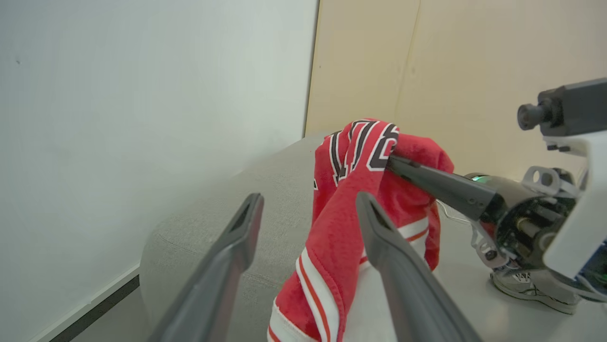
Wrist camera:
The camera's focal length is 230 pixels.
**I want the one farther from the camera, pixel column 123, row 172 or pixel column 427, row 108.**
pixel column 427, row 108

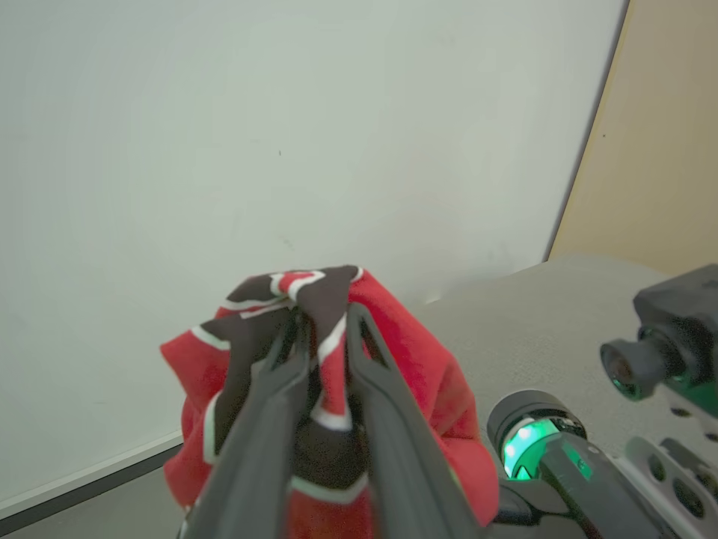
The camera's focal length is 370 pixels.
**I want the one farther from the camera, pixel column 91, row 67 or pixel column 703, row 40.**
pixel column 703, row 40

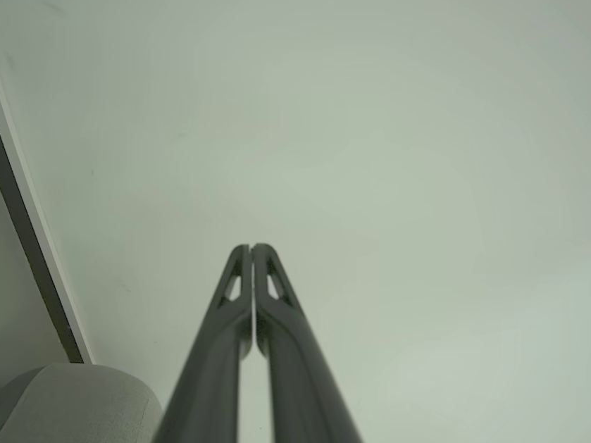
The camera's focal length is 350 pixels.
**I want the one farther from the camera, pixel column 83, row 239 or pixel column 401, row 261.**
pixel column 401, row 261

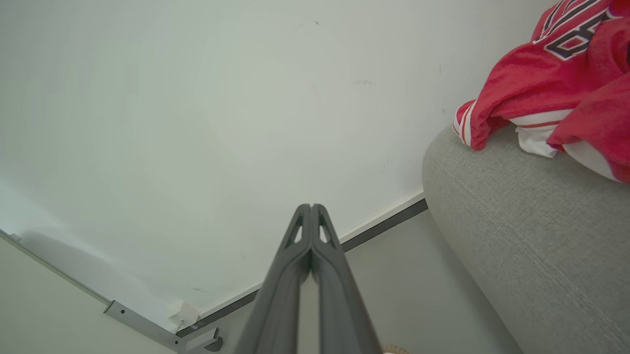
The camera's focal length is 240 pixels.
**I want the one farther from the camera, pixel column 240, row 294 or pixel column 183, row 210.**
pixel column 240, row 294

